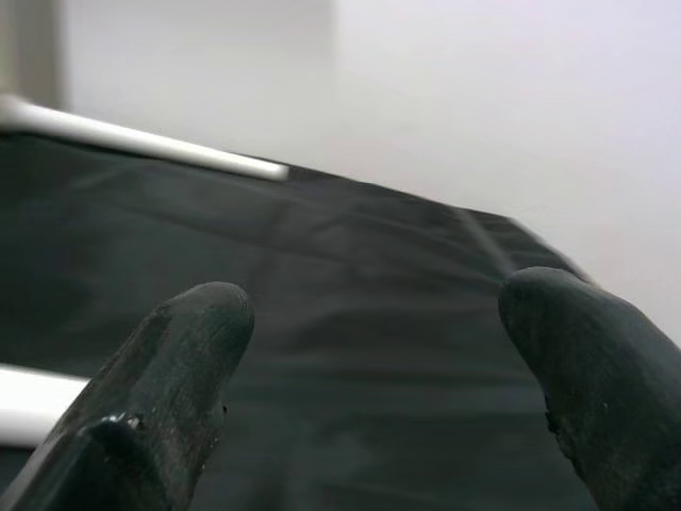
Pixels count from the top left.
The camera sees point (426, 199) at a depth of 0.70 m.
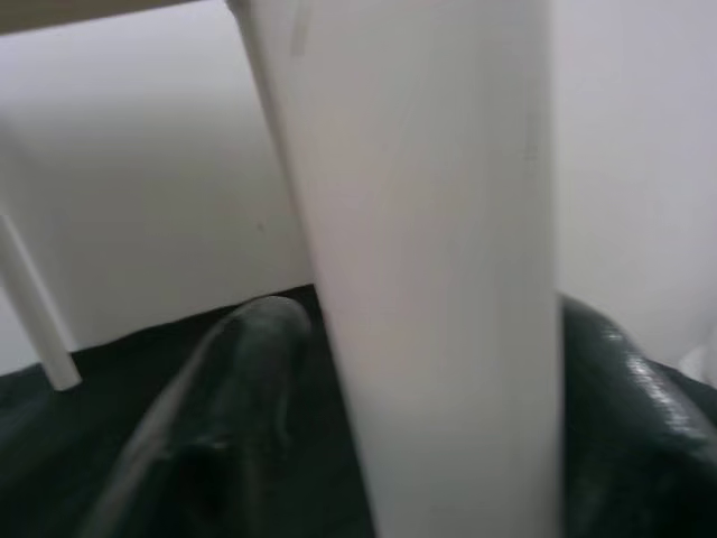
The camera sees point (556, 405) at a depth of 0.06 m.
